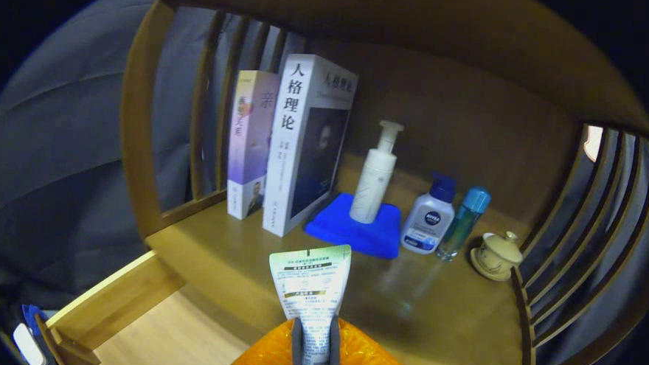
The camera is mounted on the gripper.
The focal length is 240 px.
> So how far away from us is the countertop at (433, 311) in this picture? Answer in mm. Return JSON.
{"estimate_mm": 229}
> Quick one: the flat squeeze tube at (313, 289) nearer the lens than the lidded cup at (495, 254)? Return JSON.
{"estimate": true}
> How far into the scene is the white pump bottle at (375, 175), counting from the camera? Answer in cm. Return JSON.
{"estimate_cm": 34.2}
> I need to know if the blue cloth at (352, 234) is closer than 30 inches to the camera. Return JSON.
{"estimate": true}
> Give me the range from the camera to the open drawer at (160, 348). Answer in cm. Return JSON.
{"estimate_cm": 19.3}
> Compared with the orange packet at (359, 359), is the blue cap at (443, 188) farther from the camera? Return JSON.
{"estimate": true}
